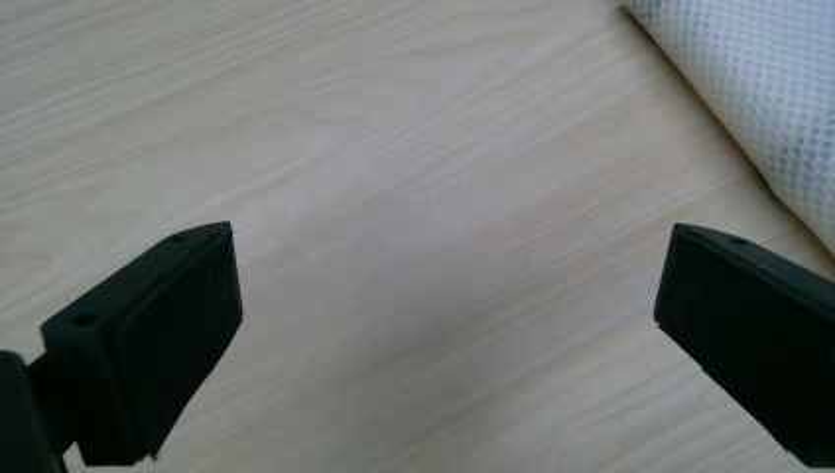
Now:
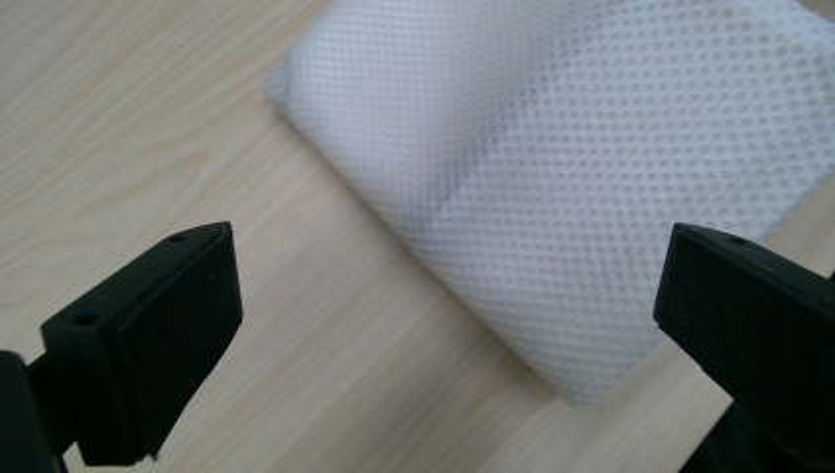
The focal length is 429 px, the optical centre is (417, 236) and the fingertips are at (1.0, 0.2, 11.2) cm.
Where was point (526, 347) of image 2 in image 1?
out of view
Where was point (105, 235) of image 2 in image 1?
[428, 82]
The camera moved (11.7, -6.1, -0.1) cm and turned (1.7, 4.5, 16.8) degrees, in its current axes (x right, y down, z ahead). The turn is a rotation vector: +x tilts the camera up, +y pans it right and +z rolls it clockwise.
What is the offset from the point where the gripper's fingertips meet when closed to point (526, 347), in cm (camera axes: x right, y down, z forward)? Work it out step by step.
In image 1: out of view, so can't triangulate
Depth: about 16.6 cm
Right of the camera = (x - centre x) * depth / focal length = (526 - 417) * 16.6 / 429 = 4.2 cm
Down from the camera = (y - centre y) * depth / focal length = (347 - 236) * 16.6 / 429 = 4.3 cm
From the fingertips = (right, down, depth) - fingertips = (4.2, 4.3, 16.6) - (1.0, 0.2, 11.2) = (3.2, 4.1, 5.4) cm
Is that point where the fingertips would close? no
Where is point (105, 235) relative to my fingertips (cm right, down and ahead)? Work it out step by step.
In image 1: (428, 82)
Lens distortion: small
With the camera's turn undone = (428, 82) rotated by (-1.7, -4.5, -16.8) degrees = (352, 104)
Parallax in x = 352 - 105 = 247 px
Pixels from centre = 352 - 417 = -65 px
Depth = (focal length * move right - pixels from centre * move ahead) / parallax = (429 * 11.7 - (-65) * (-0.1)) / 247 = (5019.3 - 6.5) / 247 = 5012.8 / 247 = 20.3 cm
Right of the camera: about -15.0 cm
Down from the camera: about -0.1 cm
From the fingertips = (right, down, depth) - fingertips = (-15.0, -0.1, 20.3) - (1.0, 0.2, 11.2) = (-16.0, -0.3, 9.1) cm
Is that point where the fingertips would close? no
